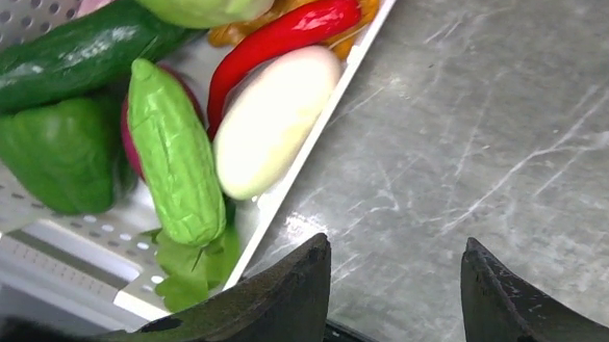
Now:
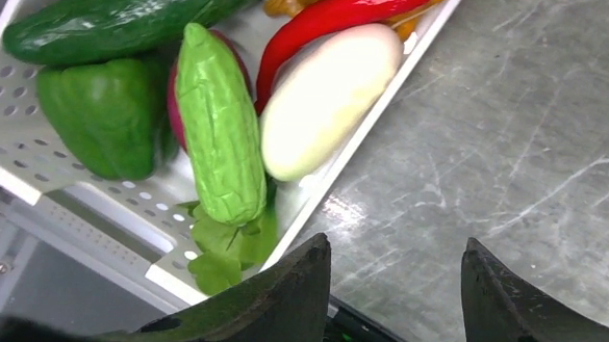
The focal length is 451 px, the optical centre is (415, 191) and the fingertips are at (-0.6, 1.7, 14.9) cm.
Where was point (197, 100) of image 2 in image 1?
[150, 130]
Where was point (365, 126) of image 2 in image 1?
[311, 140]
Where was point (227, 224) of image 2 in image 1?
[190, 245]
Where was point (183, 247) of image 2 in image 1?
[149, 273]
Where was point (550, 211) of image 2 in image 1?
[496, 204]
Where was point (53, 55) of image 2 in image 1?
[4, 100]
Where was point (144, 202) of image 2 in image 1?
[106, 234]
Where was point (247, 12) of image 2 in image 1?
[192, 45]
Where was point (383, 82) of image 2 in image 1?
[325, 99]
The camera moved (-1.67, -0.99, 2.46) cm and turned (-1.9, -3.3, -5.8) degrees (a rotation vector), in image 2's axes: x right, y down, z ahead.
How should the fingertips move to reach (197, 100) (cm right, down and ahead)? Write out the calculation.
Match in image 1: (150, 130)
Lens distortion: small
Corrected for the turn = (150, 130) rotated by (1.9, 3.3, 5.8) degrees = (190, 92)
Disparity in y = 92 − 100 = -8 px, too small to triangulate
Depth ≈ 26.0 cm
Right of the camera = (x − centre x) × depth ÷ focal length = (197 − 415) × 26.0 ÷ 451 = -12.6 cm
Down from the camera = (y − centre y) × depth ÷ focal length = (100 − 191) × 26.0 ÷ 451 = -5.2 cm
Offset = (right, down, depth) − fingertips = (-12.6, -5.2, 26.0) − (-0.6, 1.7, 14.9) = (-12.0, -6.9, 11.1) cm
Would the fingertips close on that exact spot? no
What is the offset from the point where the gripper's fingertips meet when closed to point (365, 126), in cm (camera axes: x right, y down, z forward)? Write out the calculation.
Match in image 1: (311, 140)
Lens distortion: small
Corrected for the turn = (311, 140) rotated by (1.9, 3.3, 5.8) degrees = (344, 117)
Disparity in x = 344 − 365 = -21 px
Pixels from centre = 344 − 415 = -71 px
Depth = (focal length × move right − pixels from centre × move ahead) ÷ disparity = (451 × (-1.67) − (-71) × 2.46) ÷ (-21) = (-753.17 − (-174.66)) ÷ (-21) = -578.51 ÷ (-21) = 27.5 cm
Right of the camera = (x − centre x) × depth ÷ focal length = (365 − 415) × 27.5 ÷ 451 = -3.0 cm
Down from the camera = (y − centre y) × depth ÷ focal length = (126 − 191) × 27.5 ÷ 451 = -4.0 cm
Offset = (right, down, depth) − fingertips = (-3.0, -4.0, 27.5) − (-0.6, 1.7, 14.9) = (-2.4, -5.7, 12.6) cm
Would the fingertips close on that exact spot? no
